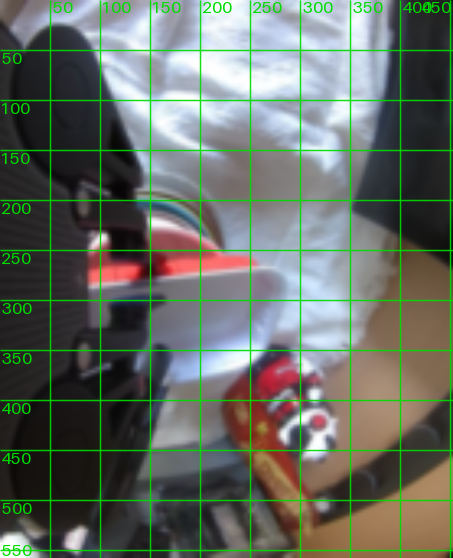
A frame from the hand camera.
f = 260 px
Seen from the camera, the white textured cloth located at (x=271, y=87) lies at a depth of 21.3 cm.
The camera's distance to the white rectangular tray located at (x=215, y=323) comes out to 22.1 cm.
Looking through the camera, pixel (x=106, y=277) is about 13.7 cm away.
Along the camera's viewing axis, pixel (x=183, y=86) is 21.1 cm out.
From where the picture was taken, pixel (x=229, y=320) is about 22.4 cm away.
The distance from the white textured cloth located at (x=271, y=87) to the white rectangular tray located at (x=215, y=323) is 24.1 cm.
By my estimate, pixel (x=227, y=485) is 54.2 cm from the camera.
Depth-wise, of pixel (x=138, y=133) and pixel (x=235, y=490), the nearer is pixel (x=138, y=133).
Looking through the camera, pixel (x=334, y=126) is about 24.3 cm away.
